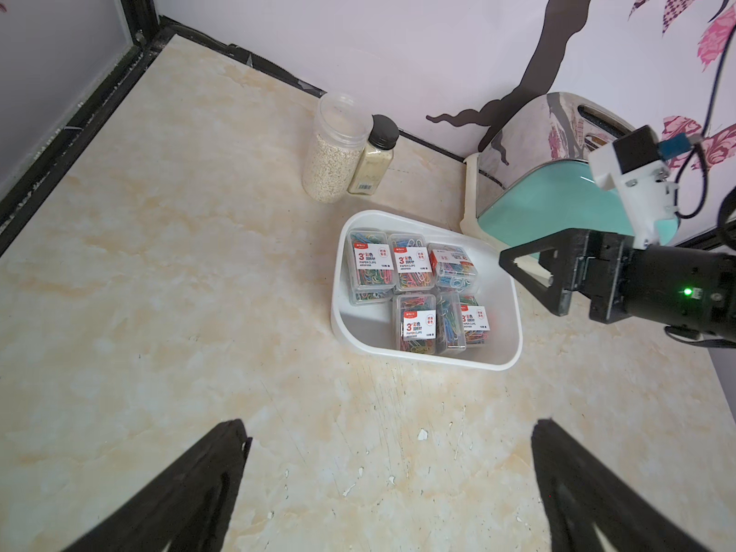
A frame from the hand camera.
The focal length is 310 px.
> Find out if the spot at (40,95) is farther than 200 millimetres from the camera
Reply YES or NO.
YES
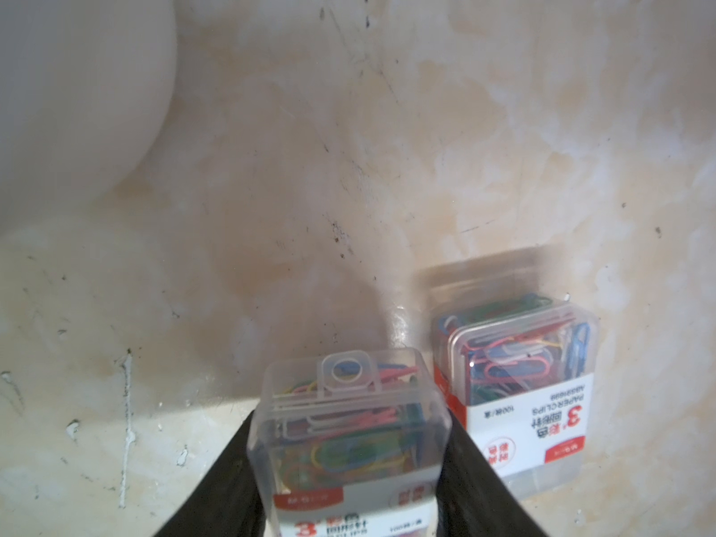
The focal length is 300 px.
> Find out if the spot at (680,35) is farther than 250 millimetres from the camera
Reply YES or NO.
NO
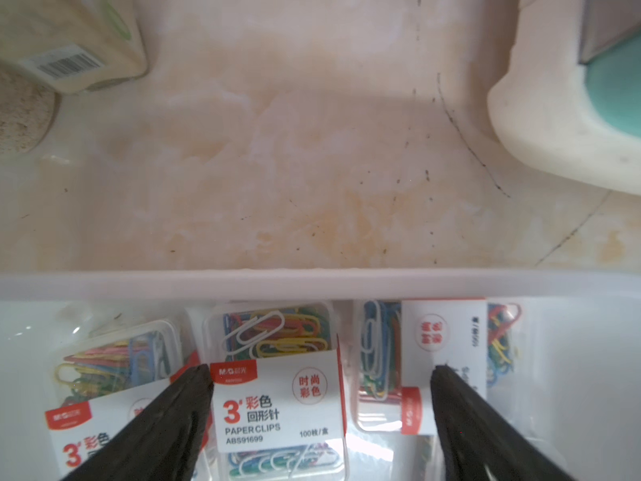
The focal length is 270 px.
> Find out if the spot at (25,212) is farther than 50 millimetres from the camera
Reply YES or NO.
YES
